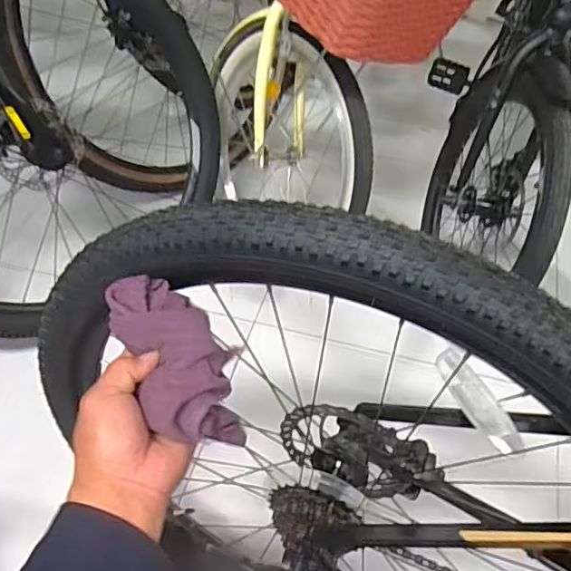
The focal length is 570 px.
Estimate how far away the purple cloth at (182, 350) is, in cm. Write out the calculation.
Endpoints: (146, 275), (210, 439)
Real span ~ 13.8 cm
Span in pixels = sqrt((210 - 146)**2 + (439 - 275)**2) = 176 px
Depth = focal length * real span / span in pixels = 570 * 13.8 / 176 = 44.7 cm
